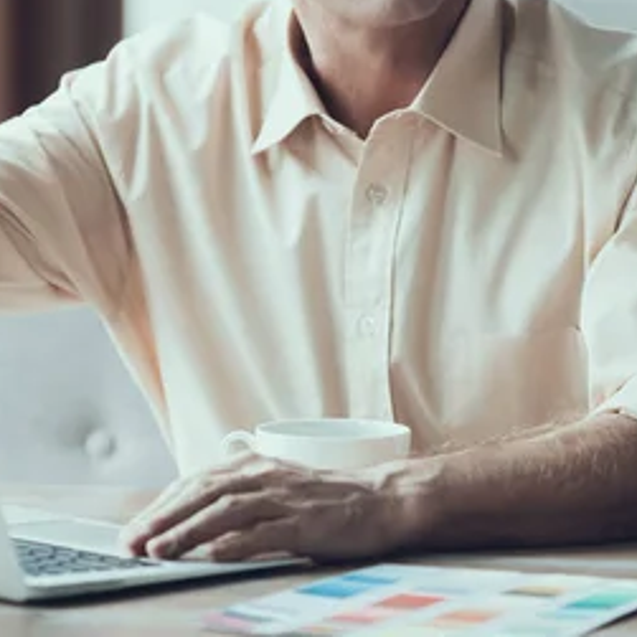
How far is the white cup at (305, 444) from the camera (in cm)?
235.7
